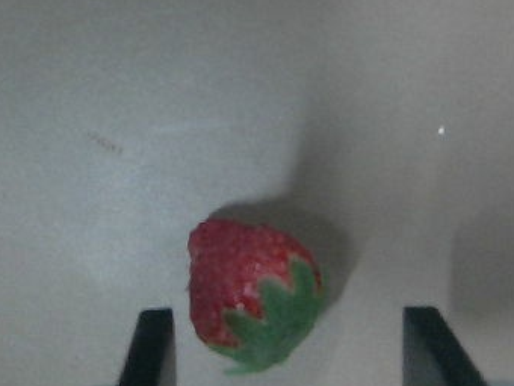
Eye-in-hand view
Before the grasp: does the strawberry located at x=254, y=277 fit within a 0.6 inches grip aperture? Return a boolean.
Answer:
false
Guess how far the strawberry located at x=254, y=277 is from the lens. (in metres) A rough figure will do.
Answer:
roughly 0.15 metres
